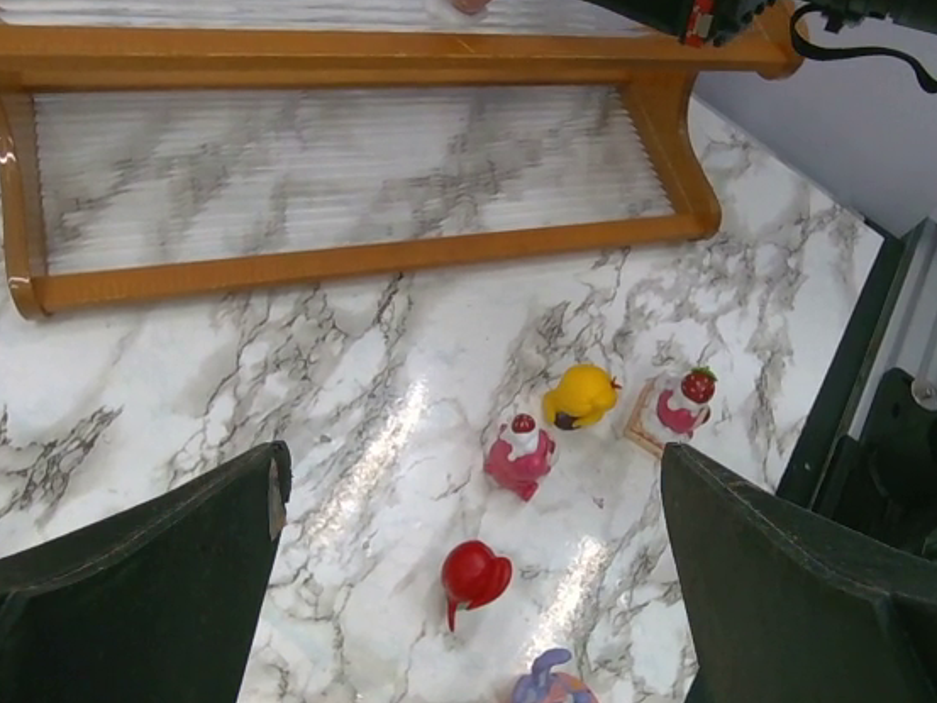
the yellow toy seen at x=585, y=393 left-right relation to gripper ... Right
side shift to align with the pink toy seen at x=521, y=456 ... Right: 0.018 meters
fingers to the pink toy seen at x=521, y=456 forward along the gripper's pointing direction ... 0.130 meters
range to the yellow toy seen at x=585, y=393 ... 0.417 meters
the red toy seen at x=475, y=575 from gripper fingertips ... 0.225 meters
